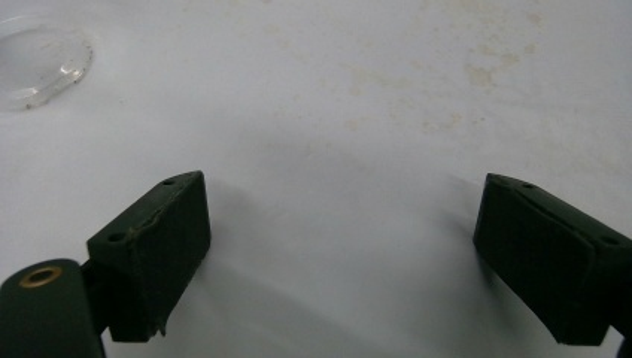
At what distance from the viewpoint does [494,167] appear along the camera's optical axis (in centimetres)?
11.3

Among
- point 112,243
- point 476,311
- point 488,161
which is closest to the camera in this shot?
point 112,243

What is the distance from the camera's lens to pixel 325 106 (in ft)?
0.407

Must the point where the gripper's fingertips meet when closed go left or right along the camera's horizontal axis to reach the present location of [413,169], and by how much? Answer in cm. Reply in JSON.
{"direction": "right", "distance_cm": 2.5}

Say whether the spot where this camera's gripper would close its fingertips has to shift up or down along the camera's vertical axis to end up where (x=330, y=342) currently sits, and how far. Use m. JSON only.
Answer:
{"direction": "down", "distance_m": 0.036}

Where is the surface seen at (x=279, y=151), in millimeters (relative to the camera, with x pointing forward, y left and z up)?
(115, 12, 10)

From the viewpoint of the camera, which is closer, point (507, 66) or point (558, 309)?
point (558, 309)

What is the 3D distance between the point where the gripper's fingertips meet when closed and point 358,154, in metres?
0.019

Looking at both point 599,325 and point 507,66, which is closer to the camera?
point 599,325

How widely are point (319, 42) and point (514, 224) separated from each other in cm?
10.4

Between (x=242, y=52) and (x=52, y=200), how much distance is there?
87mm

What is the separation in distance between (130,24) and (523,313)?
18.5cm

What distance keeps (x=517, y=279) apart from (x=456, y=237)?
2.8cm

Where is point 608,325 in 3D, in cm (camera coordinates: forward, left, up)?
(6.1, -5.5, -2.7)

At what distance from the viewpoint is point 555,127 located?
0.398ft

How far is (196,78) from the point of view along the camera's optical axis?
0.423 ft

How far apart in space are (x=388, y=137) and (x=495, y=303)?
6.2cm

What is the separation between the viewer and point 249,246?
100 millimetres

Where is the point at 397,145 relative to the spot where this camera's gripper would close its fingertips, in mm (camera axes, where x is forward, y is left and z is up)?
(4, -21, 21)

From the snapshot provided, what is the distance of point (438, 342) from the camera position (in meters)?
0.089

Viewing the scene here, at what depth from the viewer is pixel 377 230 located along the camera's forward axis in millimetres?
103

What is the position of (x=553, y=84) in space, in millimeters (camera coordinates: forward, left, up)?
(131, -98, 39)

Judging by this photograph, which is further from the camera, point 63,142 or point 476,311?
point 63,142

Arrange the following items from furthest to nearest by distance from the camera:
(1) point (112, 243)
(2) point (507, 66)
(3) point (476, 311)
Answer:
(2) point (507, 66)
(3) point (476, 311)
(1) point (112, 243)

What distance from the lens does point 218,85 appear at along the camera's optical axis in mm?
127

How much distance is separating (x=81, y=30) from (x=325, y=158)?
0.123 meters

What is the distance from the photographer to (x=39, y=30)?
0.456 feet
